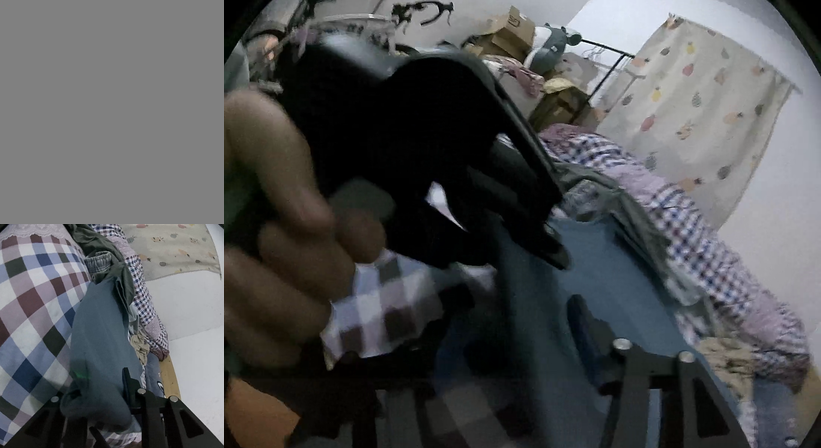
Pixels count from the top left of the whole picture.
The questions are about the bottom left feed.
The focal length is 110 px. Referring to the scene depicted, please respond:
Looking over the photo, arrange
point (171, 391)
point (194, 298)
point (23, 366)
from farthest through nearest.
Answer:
point (194, 298), point (171, 391), point (23, 366)

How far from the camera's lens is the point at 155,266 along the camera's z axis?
1029 millimetres

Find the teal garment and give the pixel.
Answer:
[101,331]

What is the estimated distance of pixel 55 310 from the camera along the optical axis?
4.29 inches

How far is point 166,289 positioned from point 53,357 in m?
1.496

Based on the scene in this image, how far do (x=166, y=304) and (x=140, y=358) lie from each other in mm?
1099

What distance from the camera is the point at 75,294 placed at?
0.502 ft

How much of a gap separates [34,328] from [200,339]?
6.745 feet

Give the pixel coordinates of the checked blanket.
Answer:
(20, 313)

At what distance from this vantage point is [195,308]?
4.069ft

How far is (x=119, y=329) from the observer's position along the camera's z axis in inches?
12.39

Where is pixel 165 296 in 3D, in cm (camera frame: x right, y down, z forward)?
(72.7, -55.0, 125.0)

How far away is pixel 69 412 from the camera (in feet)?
0.183

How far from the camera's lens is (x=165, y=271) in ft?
3.420

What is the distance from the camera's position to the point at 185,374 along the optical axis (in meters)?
1.097

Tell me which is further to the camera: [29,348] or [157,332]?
[157,332]

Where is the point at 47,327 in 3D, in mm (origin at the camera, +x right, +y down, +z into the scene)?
(-66, -10, 96)

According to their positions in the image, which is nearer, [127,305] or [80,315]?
[80,315]

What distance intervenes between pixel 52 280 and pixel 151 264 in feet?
4.419
